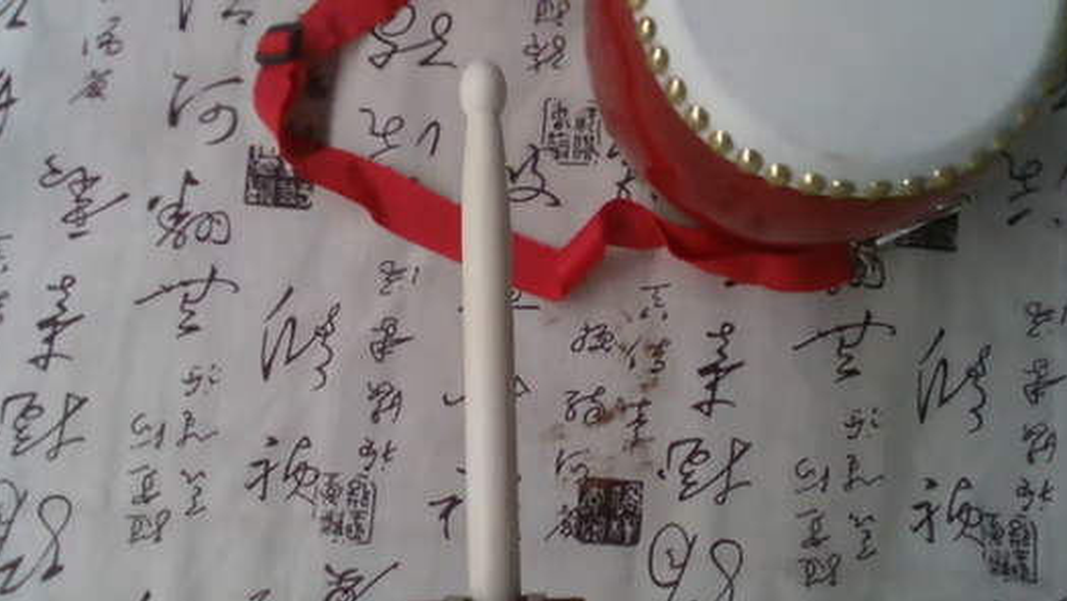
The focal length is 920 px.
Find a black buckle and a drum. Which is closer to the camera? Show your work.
Black buckle: at (286, 58), depth ~ 41.6 cm
Drum: at (811, 115), depth ~ 32.3 cm
Depths: 32.3 < 41.6
Answer: drum
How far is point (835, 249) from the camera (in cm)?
42.3
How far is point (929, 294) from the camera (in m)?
0.434
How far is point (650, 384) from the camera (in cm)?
42.9
